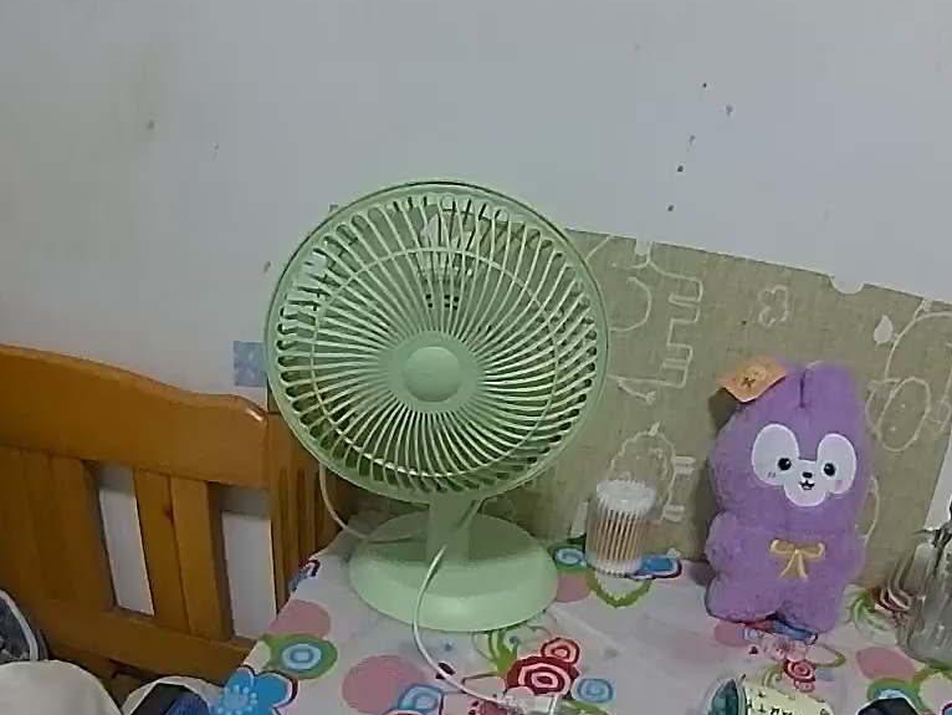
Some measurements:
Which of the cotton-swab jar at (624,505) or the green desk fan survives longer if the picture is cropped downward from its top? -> The cotton-swab jar.
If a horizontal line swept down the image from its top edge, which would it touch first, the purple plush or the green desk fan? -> The green desk fan.
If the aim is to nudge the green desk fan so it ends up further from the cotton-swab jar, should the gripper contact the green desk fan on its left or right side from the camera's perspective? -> Right.
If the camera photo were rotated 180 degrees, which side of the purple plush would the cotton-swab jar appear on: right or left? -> Right.
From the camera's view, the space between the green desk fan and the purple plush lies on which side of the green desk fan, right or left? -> Right.
